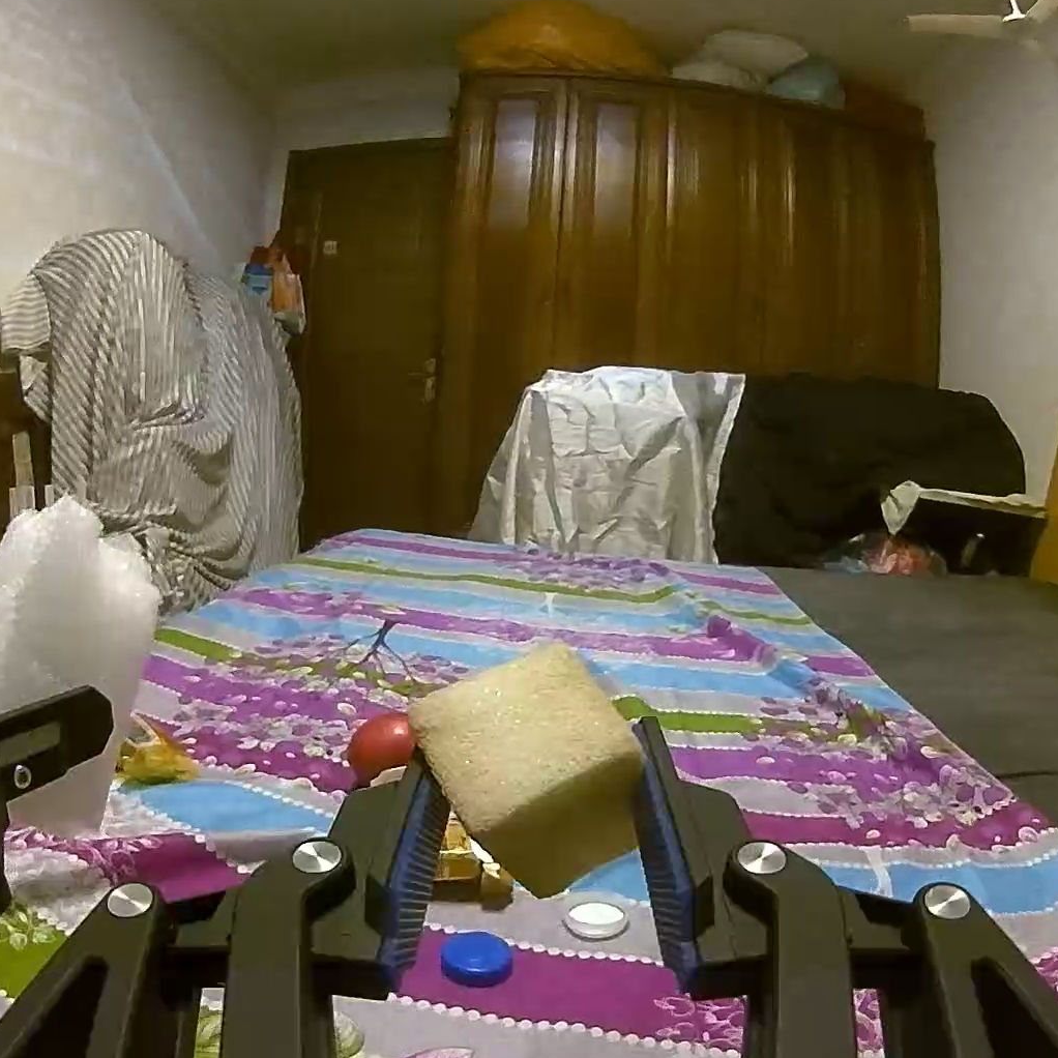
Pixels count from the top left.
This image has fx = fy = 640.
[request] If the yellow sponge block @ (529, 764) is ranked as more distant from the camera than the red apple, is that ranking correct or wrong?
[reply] wrong
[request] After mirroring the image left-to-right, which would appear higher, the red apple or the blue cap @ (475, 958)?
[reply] the red apple
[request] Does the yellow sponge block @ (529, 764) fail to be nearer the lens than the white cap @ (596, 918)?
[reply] no
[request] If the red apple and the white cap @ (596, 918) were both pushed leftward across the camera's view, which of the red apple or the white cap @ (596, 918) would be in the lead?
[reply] the red apple
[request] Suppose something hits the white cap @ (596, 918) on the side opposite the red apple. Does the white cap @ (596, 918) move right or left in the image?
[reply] left
